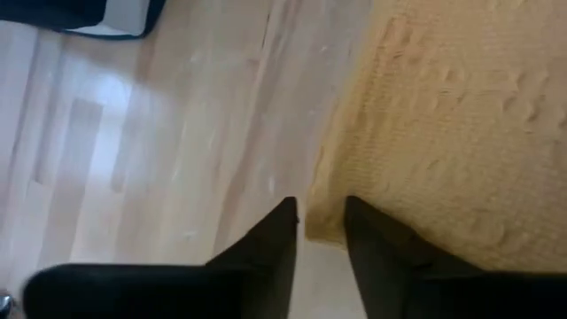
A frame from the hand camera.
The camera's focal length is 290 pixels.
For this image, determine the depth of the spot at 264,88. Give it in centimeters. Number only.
15.3
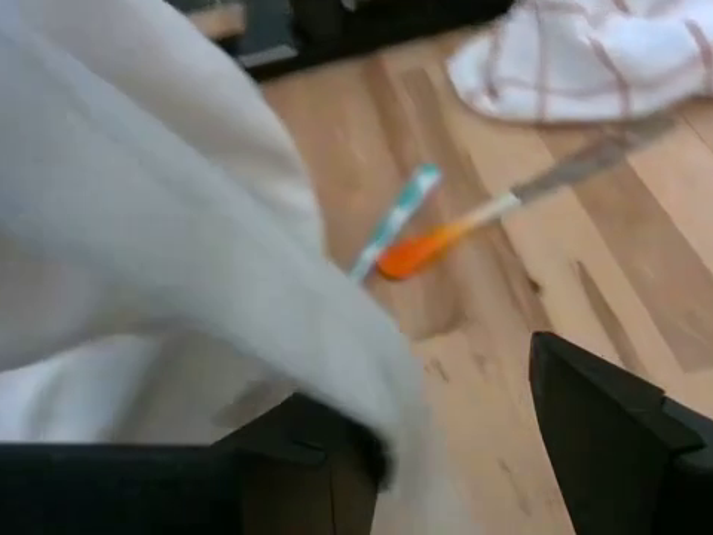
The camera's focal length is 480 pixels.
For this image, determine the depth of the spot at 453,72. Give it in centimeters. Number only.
38.4
